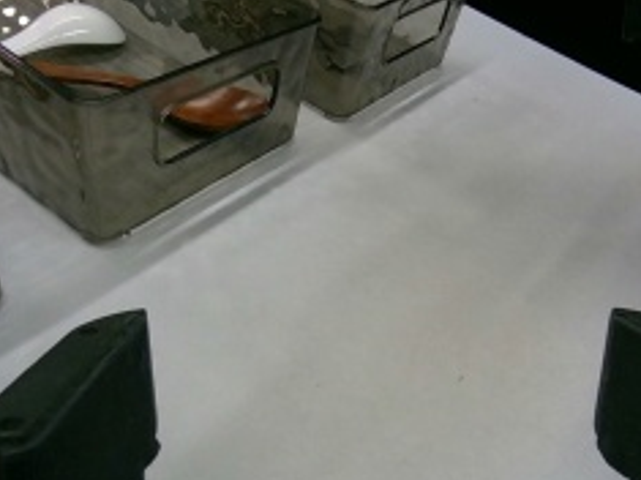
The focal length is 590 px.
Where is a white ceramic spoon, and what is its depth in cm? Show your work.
Position in the image: (75, 23)
Endpoints: (19, 33), (113, 20)
Size in pixels = sqrt((113 - 19)^2 + (33 - 20)^2) = 95 px
True size ≈ 5.7 cm
Distance = focal length * true size / size in pixels = 590 * 5.7 / 95 = 35.4 cm
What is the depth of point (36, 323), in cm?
24.2
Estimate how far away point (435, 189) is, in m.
0.363
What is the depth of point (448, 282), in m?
0.312
